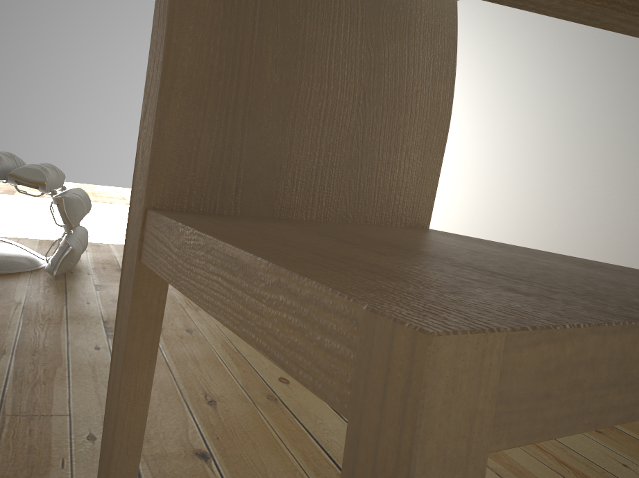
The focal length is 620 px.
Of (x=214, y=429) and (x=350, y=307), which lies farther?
(x=214, y=429)

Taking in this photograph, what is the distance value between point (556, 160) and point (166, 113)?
4874mm

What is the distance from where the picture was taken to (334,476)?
1023 mm

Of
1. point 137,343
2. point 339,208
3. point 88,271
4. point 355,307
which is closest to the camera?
point 355,307

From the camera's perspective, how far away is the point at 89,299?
196 cm

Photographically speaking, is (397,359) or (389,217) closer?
(397,359)

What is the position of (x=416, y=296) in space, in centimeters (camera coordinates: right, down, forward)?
(4, 3, 28)

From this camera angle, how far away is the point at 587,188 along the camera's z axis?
4.64 meters

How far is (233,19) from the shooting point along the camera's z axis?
56 centimetres

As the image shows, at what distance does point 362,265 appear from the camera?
36cm

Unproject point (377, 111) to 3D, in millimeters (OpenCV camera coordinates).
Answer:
(63, -139, 665)

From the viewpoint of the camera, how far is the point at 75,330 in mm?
1622

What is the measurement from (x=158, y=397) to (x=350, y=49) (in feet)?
2.90

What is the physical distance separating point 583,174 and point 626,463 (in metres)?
3.85

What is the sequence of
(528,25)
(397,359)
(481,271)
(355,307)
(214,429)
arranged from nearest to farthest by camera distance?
1. (397,359)
2. (355,307)
3. (481,271)
4. (214,429)
5. (528,25)

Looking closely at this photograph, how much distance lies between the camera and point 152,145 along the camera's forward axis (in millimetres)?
541

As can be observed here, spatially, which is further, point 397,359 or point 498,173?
point 498,173

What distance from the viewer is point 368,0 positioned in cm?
65

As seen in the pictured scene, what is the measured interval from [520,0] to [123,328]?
1.45 feet

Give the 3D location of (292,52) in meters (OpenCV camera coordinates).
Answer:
(-0.03, -0.18, 0.60)

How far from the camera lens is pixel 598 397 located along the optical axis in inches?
11.0

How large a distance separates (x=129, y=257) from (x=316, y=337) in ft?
1.14

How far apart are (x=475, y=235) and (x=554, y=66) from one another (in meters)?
1.67
